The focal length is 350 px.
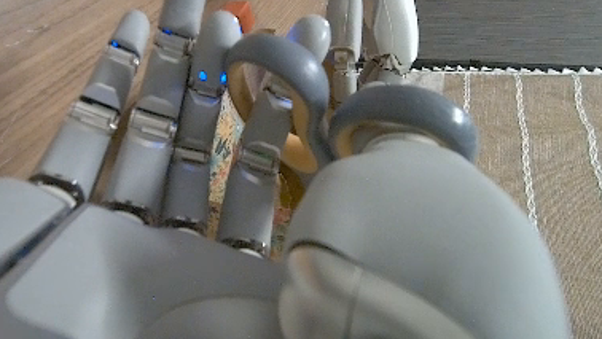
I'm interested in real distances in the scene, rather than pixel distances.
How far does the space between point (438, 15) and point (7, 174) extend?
1907 mm

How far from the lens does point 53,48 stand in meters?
0.198

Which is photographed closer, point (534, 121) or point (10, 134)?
point (10, 134)

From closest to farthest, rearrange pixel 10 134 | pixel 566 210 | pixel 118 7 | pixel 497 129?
1. pixel 10 134
2. pixel 118 7
3. pixel 566 210
4. pixel 497 129

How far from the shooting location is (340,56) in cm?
31.8

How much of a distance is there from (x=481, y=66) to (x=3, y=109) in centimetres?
119.7

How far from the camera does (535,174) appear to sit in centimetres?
80.0

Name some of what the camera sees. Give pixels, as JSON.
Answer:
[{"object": "grey scissors", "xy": [362, 107]}]

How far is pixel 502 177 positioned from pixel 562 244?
0.516 feet

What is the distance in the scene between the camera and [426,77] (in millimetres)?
1108

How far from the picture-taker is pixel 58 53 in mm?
201

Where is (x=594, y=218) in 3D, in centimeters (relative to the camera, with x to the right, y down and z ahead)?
(49.2, 7.4, 71.6)

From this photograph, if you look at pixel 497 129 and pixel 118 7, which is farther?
pixel 497 129

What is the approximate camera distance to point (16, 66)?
7.04 inches

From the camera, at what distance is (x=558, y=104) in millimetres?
949

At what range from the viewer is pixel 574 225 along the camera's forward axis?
71.0cm

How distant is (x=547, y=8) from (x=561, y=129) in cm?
106.3

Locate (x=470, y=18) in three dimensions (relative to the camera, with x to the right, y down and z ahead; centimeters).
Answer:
(75.4, -64.7, 174.4)
